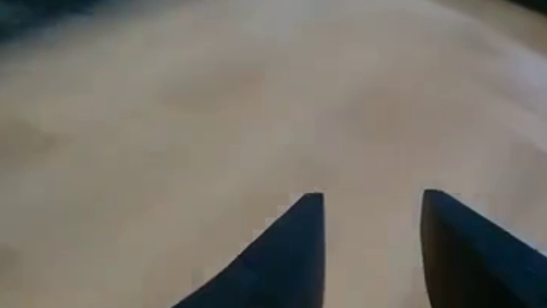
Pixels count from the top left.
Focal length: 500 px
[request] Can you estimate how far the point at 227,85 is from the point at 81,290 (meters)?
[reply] 0.168 meters.
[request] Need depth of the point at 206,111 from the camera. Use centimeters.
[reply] 32.4 centimeters.
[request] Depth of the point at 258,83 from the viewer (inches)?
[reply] 13.8 inches.
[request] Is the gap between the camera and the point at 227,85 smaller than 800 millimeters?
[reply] Yep.
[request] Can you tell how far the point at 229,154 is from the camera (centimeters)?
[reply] 29.7 centimeters.
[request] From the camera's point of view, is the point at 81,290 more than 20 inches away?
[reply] Nope.
